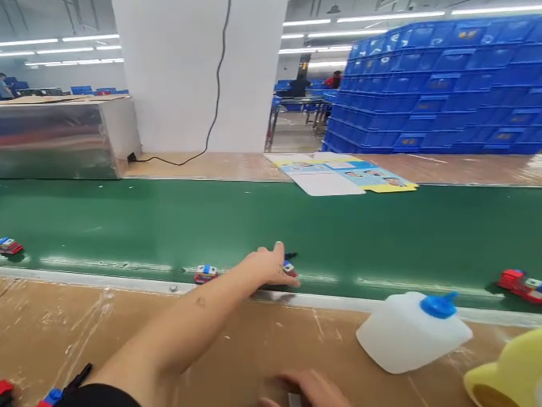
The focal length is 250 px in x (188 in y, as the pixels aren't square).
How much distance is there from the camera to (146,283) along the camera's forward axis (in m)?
0.484

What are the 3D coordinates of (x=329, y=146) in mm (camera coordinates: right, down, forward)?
(378, -530, 1929)

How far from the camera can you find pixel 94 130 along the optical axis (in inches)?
29.88

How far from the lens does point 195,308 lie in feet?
0.972

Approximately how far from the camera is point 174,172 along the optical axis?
3.346ft

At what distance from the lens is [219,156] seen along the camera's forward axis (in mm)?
1238

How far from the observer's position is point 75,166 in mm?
828

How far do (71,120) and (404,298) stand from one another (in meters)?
1.076

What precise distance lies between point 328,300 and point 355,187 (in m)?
0.657

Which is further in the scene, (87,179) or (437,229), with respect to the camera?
(437,229)

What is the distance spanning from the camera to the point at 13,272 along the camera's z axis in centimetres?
43.5

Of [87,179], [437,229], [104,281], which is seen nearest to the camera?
[104,281]

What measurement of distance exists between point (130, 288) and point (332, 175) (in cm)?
94.2

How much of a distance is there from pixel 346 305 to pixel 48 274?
2.042 feet

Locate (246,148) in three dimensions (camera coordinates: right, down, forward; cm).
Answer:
(-12.4, -36.7, 127.8)

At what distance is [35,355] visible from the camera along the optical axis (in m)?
0.315

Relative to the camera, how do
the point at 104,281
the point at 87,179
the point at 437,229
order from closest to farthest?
the point at 104,281 < the point at 87,179 < the point at 437,229

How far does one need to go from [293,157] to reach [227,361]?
1090mm

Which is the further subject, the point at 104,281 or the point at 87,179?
the point at 87,179

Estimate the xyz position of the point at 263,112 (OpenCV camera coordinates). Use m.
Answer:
(-0.033, -0.550, 1.159)

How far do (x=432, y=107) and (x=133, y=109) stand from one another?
1.412m

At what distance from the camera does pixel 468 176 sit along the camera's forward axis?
4.443 ft
